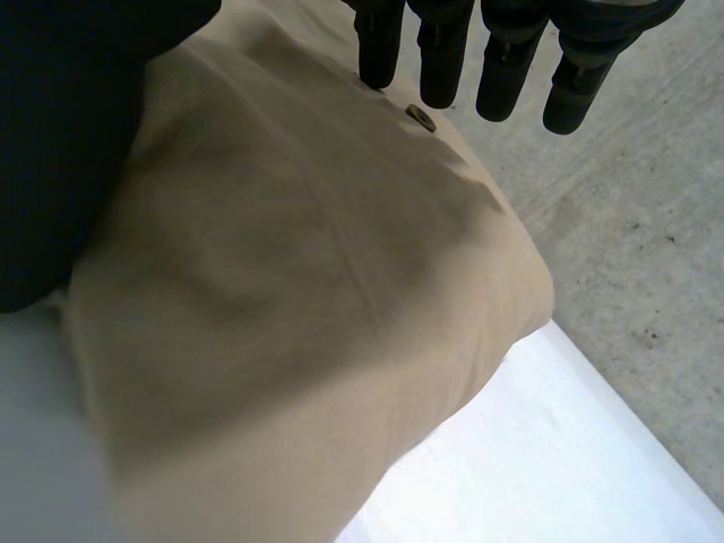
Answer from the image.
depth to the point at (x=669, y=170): 533 mm
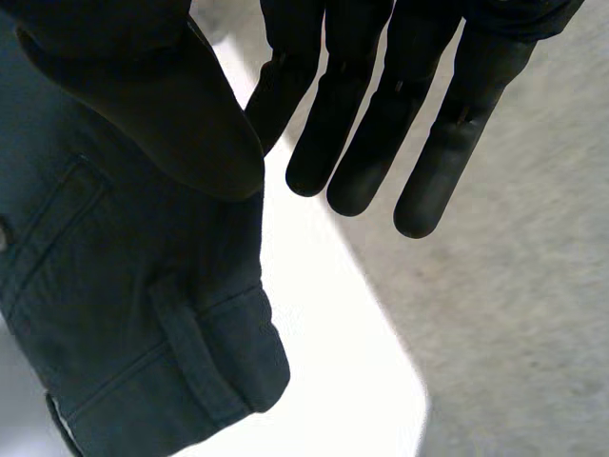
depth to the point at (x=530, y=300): 653 mm
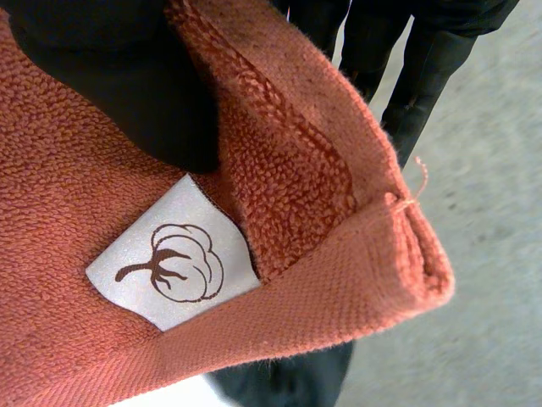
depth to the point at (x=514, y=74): 471 mm
